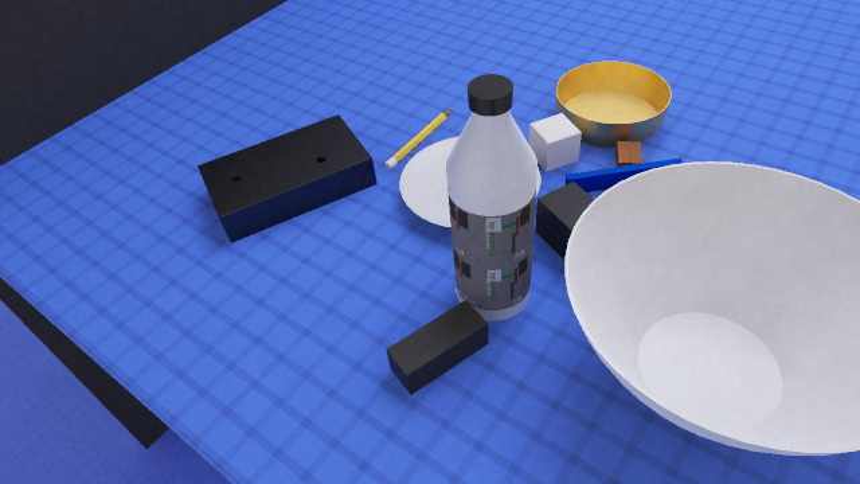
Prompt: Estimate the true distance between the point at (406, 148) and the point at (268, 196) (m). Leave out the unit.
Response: 0.170

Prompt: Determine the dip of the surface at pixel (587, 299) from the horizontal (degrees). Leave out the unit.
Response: 61

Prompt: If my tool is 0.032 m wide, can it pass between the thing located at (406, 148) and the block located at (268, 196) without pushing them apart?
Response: no

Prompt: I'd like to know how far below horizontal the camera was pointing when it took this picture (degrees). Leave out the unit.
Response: 47

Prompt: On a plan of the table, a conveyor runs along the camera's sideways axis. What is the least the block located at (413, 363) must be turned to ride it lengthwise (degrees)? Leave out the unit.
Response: 35

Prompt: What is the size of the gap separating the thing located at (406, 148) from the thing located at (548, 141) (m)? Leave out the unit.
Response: 0.114

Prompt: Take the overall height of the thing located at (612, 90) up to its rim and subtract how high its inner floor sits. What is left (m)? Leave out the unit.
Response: 0.036

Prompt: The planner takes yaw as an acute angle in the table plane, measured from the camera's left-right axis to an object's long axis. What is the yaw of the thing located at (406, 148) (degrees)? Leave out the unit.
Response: 54

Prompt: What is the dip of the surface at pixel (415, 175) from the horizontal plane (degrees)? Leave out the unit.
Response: 29

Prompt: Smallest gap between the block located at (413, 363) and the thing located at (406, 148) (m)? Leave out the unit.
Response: 0.223

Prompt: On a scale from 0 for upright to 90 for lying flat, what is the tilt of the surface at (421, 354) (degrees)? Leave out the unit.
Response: 90

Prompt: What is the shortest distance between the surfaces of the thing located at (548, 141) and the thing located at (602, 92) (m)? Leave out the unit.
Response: 0.010

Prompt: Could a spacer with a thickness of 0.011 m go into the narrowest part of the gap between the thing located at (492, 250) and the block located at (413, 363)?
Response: no

